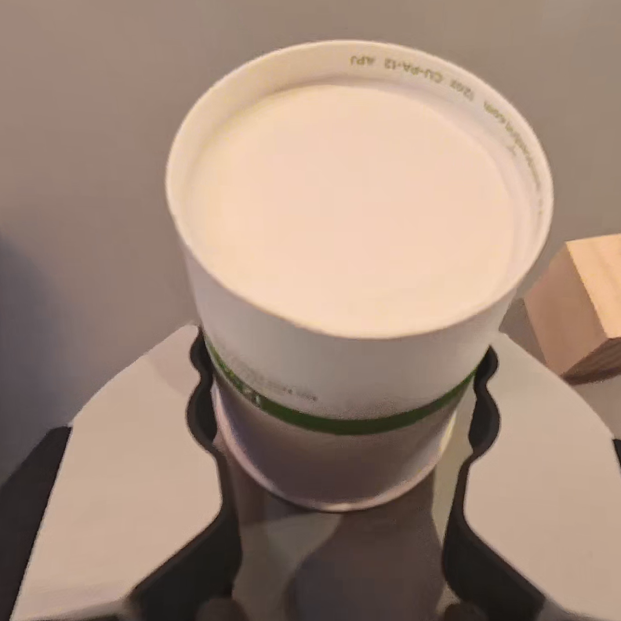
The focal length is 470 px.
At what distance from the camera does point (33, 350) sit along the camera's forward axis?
7.32 inches

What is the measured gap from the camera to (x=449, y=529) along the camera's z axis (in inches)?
2.78

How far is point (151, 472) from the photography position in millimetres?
78

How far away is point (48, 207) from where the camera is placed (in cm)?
22.0

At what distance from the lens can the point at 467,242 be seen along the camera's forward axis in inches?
2.90

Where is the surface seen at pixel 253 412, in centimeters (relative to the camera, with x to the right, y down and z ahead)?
(-1.1, 2.3, 9.9)

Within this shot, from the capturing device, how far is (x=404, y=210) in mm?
77

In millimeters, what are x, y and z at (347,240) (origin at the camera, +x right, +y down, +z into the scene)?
(6, -10, 74)

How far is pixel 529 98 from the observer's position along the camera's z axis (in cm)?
25.5

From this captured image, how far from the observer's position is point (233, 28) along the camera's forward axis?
0.28 meters

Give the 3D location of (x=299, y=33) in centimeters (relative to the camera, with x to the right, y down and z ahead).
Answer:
(-0.3, -14.8, 27.8)

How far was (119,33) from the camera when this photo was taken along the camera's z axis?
0.907 ft
